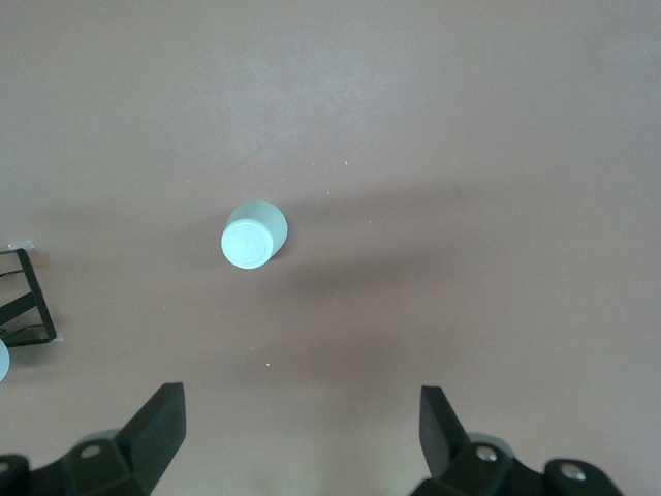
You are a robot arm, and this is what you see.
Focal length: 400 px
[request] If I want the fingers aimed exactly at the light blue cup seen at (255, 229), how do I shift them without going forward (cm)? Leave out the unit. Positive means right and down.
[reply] -6.9, -5.0
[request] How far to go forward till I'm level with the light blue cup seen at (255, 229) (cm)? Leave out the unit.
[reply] 27.2
